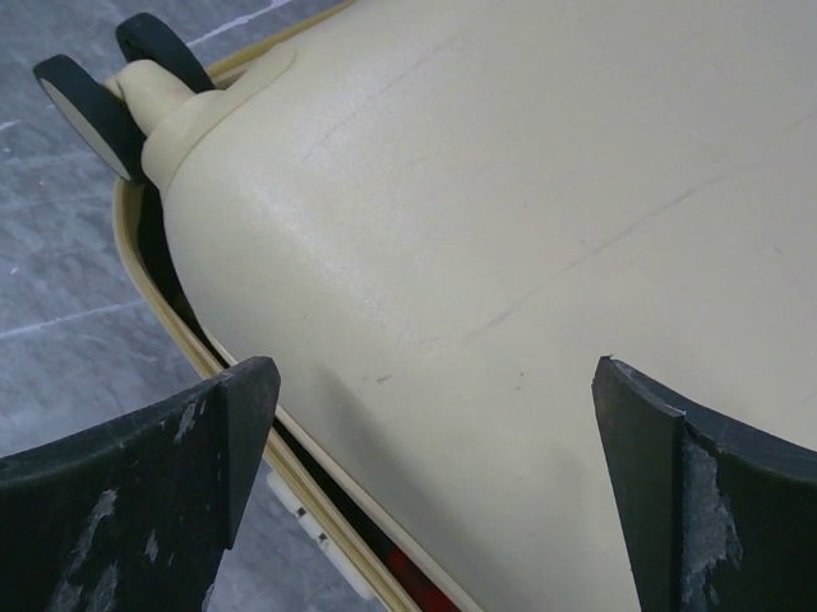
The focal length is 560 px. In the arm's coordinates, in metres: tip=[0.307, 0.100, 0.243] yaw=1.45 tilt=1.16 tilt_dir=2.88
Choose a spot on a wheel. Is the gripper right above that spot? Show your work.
Wheel: at (146, 38)
Spot straight below the gripper: (410, 385)
Gap right in the image ~ -0.103 m
Gap up in the image ~ 0.137 m
Image right, in the arm's axes = (cos(yaw), sin(yaw)) = (cos(1.45), sin(1.45)) = (0.121, 0.993)
Image up, in the arm's axes = (-sin(yaw), cos(yaw)) = (-0.993, 0.121)
Move = gap right * image right + gap up * image up = -0.103 * (0.121, 0.993) + 0.137 * (-0.993, 0.121) = (-0.149, -0.086) m
New position = tip + move = (0.307, 0.100) + (-0.149, -0.086) = (0.158, 0.014) m
Length of the move = sqrt((-0.149)**2 + (-0.086)**2) = 0.172 m
Lined up (within 0.02 m)? 0.172 >= 0.02, so no
